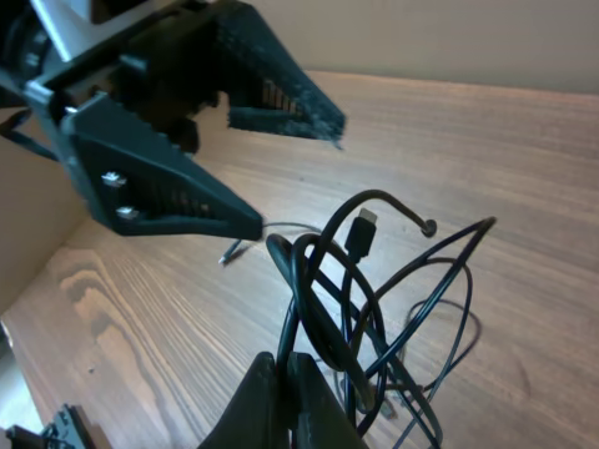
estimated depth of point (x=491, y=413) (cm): 38
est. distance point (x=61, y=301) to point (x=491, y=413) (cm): 77
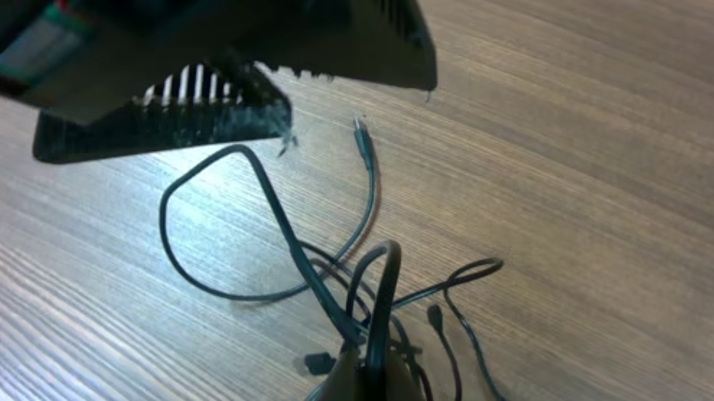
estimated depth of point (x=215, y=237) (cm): 39
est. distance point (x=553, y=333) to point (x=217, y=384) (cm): 25
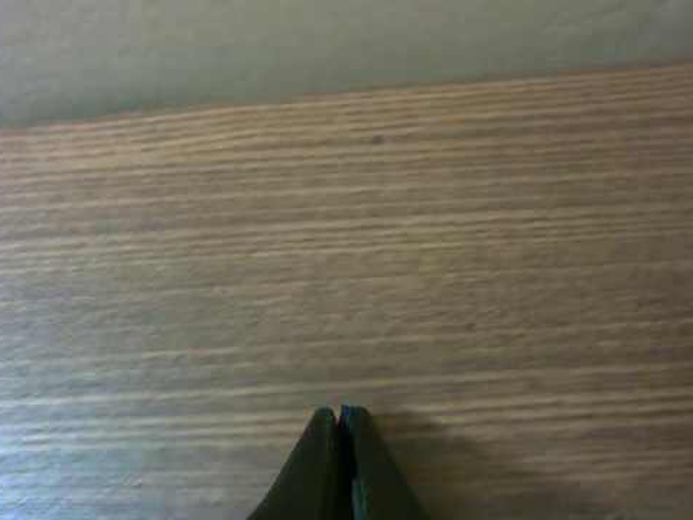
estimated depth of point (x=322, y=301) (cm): 12
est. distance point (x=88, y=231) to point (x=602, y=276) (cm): 14
